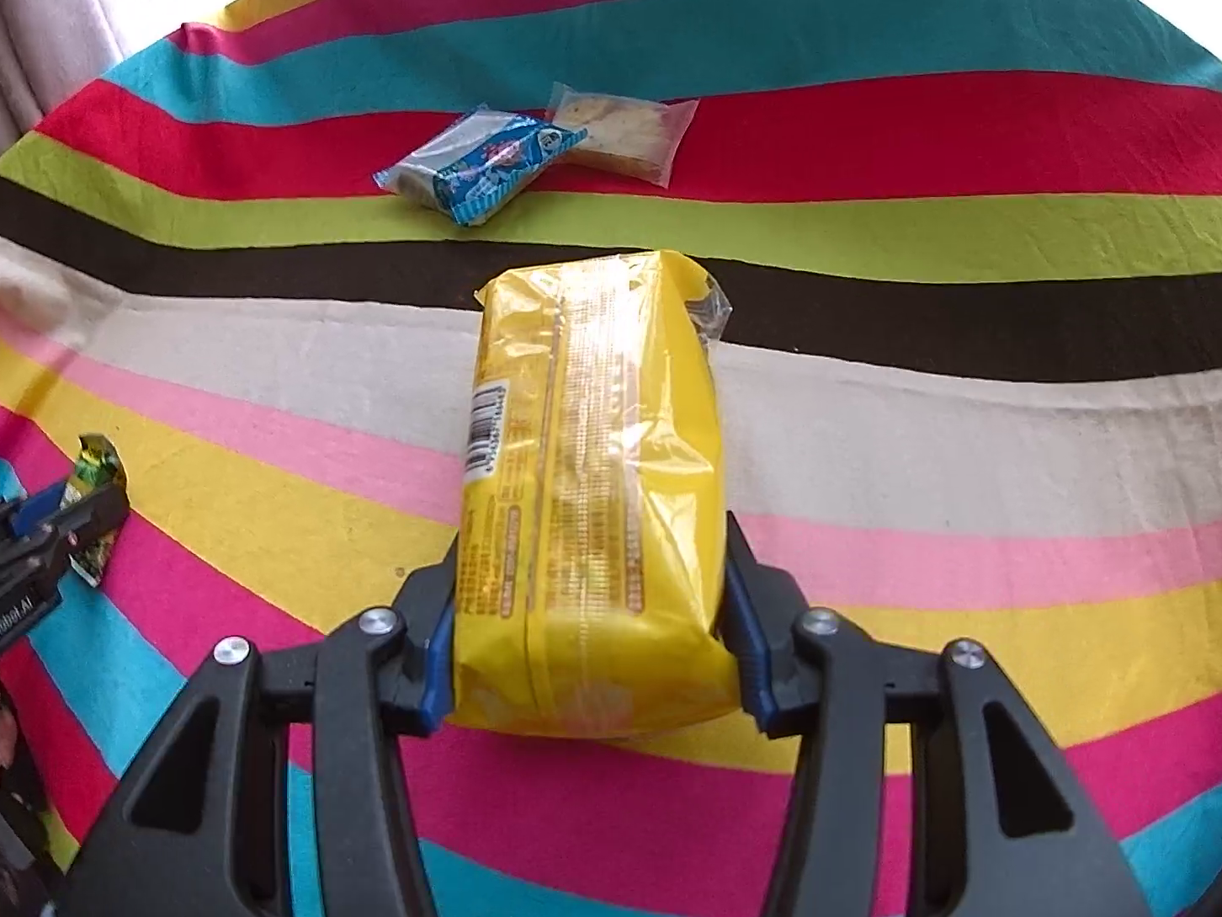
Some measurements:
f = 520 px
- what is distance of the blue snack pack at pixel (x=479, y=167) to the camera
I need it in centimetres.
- 22.1 cm
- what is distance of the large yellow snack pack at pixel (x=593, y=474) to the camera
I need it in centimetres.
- 9.1 cm
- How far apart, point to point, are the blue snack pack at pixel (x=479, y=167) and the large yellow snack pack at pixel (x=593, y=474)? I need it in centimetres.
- 18.5 cm
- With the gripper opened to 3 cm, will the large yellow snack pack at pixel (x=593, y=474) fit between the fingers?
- No
